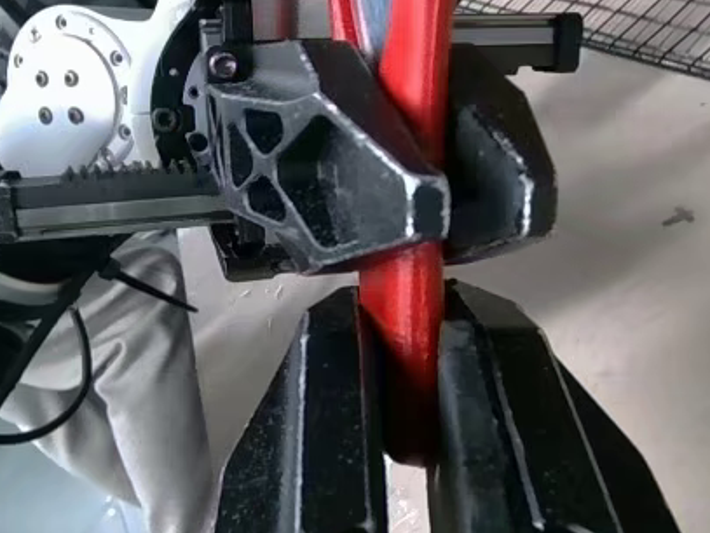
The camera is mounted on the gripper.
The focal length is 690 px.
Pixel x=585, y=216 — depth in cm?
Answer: 22.8 centimeters
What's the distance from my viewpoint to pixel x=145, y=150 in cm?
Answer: 19.2 centimeters
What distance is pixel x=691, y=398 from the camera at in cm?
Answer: 17.5 centimeters
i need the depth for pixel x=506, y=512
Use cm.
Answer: 6.1 centimeters
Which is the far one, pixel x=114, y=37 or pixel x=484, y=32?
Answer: Pixel x=114, y=37
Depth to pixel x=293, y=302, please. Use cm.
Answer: 30.0 centimeters
